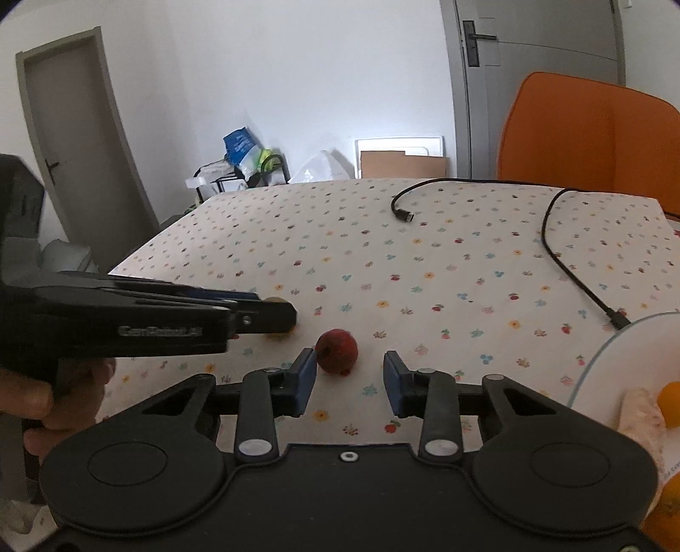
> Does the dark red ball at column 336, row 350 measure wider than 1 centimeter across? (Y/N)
Y
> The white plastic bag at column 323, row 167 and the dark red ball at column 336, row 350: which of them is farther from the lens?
white plastic bag
